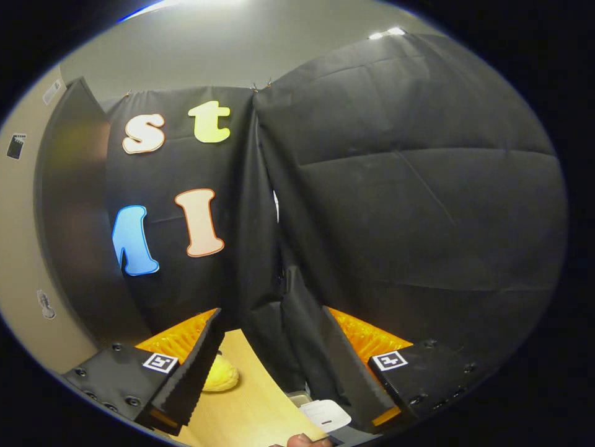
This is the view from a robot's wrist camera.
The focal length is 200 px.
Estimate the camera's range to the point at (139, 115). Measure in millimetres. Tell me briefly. The range from the camera to the point at (139, 115) is 529 mm.
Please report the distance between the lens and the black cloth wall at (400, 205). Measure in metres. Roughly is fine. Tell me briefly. The distance from the camera to the black cloth wall at (400, 205) is 0.45 m.
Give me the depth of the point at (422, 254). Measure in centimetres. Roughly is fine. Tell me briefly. The camera is separated from the point at (422, 254) by 42 cm.
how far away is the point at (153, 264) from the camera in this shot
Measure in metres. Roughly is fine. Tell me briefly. The point at (153, 264) sits 0.59 m from the camera.
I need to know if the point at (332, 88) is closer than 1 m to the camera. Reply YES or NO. YES
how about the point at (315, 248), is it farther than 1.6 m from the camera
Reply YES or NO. NO
